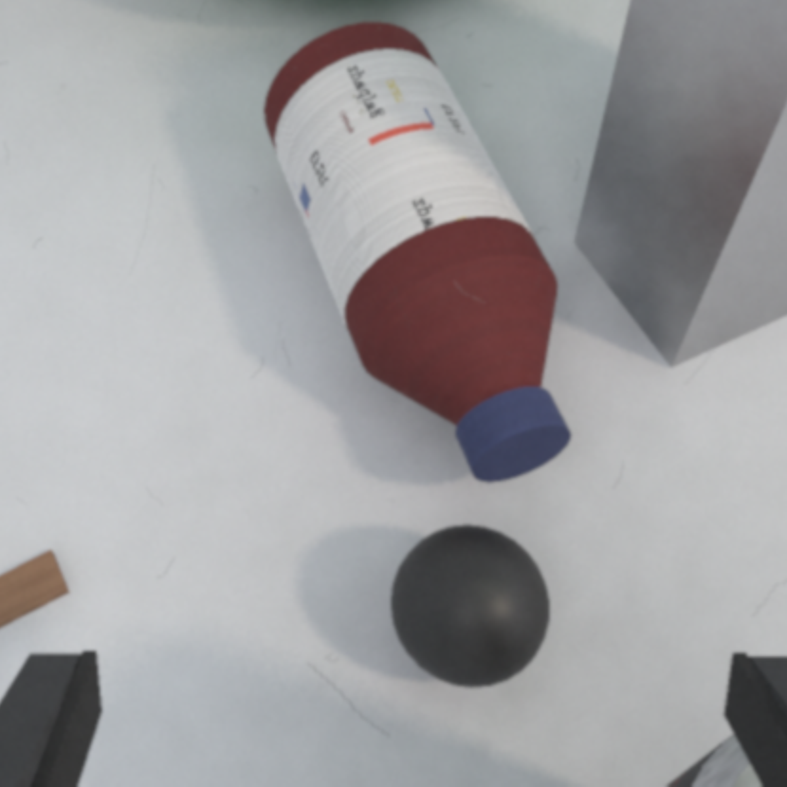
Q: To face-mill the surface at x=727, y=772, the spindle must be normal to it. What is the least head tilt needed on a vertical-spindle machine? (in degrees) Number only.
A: 44
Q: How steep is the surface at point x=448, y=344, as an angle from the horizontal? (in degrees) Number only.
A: 43
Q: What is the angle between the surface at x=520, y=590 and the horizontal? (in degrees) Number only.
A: 35
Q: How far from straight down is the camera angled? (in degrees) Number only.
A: 30
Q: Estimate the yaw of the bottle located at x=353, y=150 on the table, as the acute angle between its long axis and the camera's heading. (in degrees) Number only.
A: 19
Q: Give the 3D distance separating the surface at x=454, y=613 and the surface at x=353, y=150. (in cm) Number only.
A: 14
